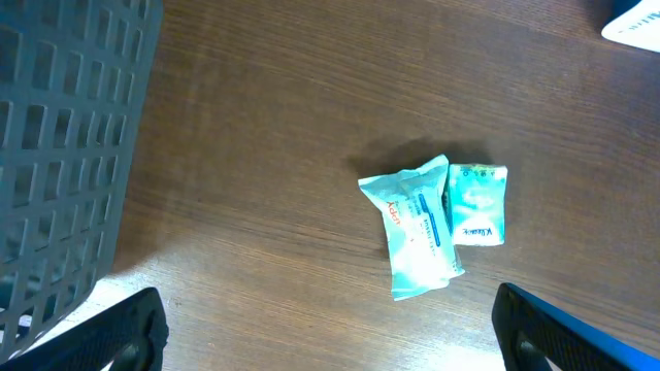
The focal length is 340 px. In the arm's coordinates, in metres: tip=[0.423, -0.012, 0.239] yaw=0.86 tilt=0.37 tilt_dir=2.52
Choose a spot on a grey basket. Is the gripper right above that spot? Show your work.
Grey basket: at (76, 42)
Spot straight below the gripper: (338, 198)
Gap right in the picture ≈ -0.174 m
Gap up in the picture ≈ 0.115 m
Picture right, in the arm's axes = (cos(yaw), sin(yaw)) = (cos(0.86), sin(0.86)) = (0.652, 0.758)
Picture up, in the arm's axes = (-sin(yaw), cos(yaw)) = (-0.758, 0.652)
Move = gap right × picture right + gap up × picture up = -0.174 × (0.652, 0.758) + 0.115 × (-0.758, 0.652) = (-0.201, -0.057) m
Goal = tip + move = (0.423, -0.012) + (-0.201, -0.057) = (0.222, -0.069) m
Distance to move = √((-0.201)² + (-0.057)²) = 0.209 m
Lined up (within 0.02 m)? 0.209 ≥ 0.02, so no
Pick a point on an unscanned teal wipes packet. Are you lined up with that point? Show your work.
Unscanned teal wipes packet: at (404, 194)
Spot straight below the gripper: (338, 198)
Gap right in the picture ≈ 0.062 m
Gap up in the picture ≈ 0.008 m
Picture right, in the arm's axes = (cos(yaw), sin(yaw)) = (cos(0.86), sin(0.86)) = (0.652, 0.758)
Picture up, in the arm's axes = (-sin(yaw), cos(yaw)) = (-0.758, 0.652)
Move = gap right × picture right + gap up × picture up = 0.062 × (0.652, 0.758) + 0.008 × (-0.758, 0.652) = (0.034, 0.052) m
Goal = tip + move = (0.423, -0.012) + (0.034, 0.052) = (0.457, 0.040) m
Distance to move = √(0.034² + 0.052²) = 0.062 m
Lined up (within 0.02 m)? 0.062 ≥ 0.02, so no
